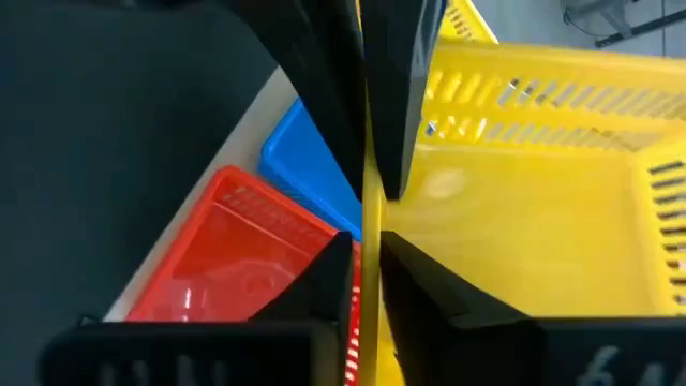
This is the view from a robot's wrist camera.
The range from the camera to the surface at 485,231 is 0.154 m.
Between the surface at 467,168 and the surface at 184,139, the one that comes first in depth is the surface at 467,168.
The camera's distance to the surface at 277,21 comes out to 0.087 m.
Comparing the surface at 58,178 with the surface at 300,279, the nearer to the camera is the surface at 300,279.
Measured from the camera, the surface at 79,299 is 0.316 m away.
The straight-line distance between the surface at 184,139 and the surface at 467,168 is 0.313 m.
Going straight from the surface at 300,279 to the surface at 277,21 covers 0.063 m.
